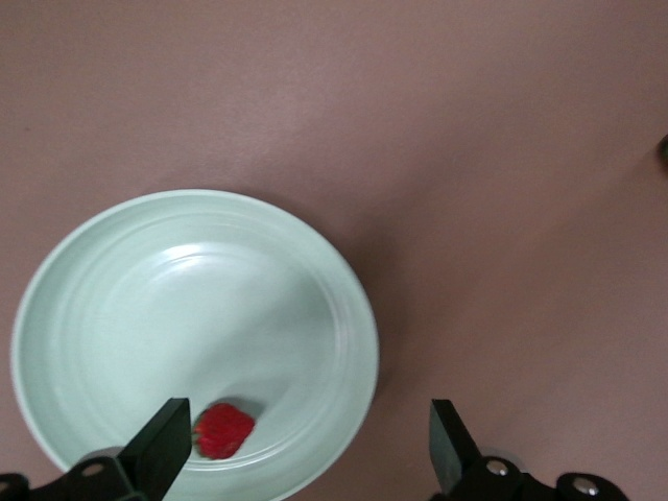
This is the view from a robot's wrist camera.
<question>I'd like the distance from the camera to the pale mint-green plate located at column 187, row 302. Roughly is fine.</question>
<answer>24 cm.</answer>
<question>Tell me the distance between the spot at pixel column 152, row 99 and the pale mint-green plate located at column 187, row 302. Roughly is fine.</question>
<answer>12 cm.</answer>
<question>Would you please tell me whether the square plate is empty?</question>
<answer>The plate is round, not square, and it isn't empty.</answer>
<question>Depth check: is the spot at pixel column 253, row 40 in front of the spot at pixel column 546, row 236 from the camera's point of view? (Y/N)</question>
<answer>Y.</answer>
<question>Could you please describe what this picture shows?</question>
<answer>A pale green plate holding a red strawberry sits on a brownish-pink surface, with two black gripper fingers at the bottom edge and a small dark object at the right edge.</answer>
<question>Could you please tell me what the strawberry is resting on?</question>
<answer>The strawberry is on the plate.</answer>
